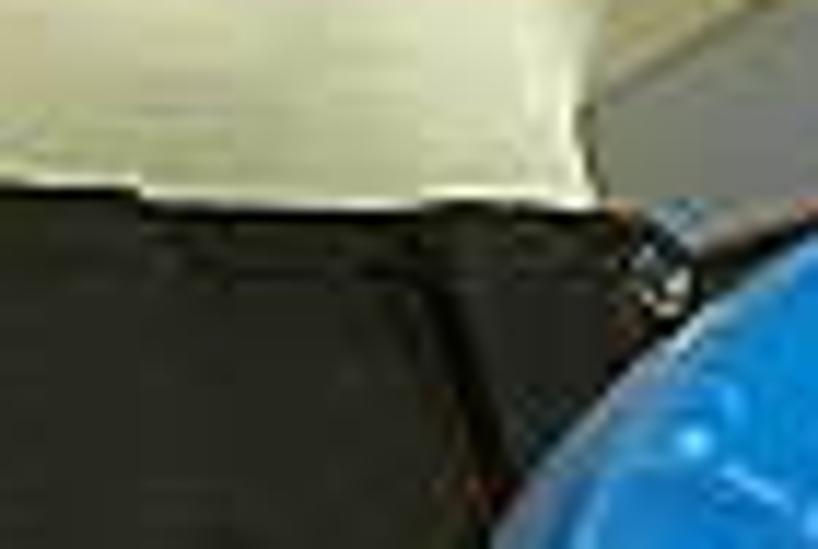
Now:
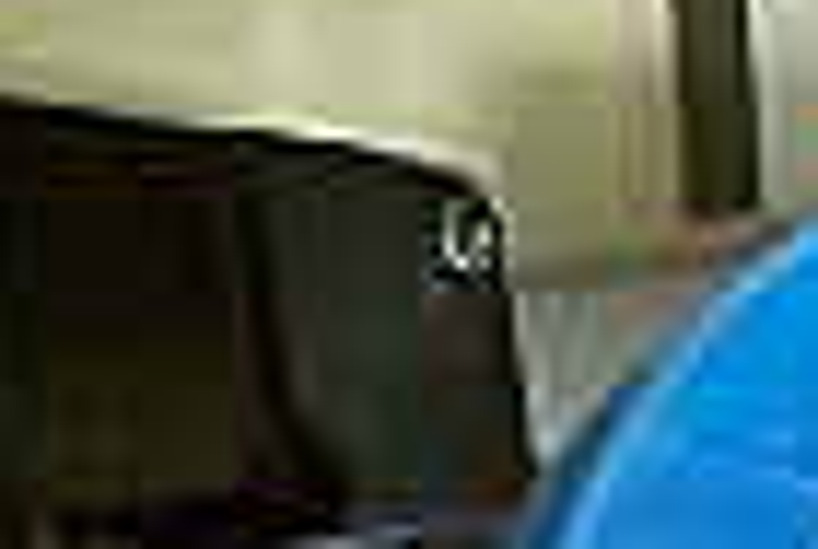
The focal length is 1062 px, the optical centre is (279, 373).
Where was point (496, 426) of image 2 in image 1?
hidden
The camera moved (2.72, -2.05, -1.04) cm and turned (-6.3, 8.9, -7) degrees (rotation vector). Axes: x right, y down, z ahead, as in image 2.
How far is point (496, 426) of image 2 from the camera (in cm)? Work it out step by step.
In image 1: hidden, so can't triangulate
Depth ≈ 76.1 cm
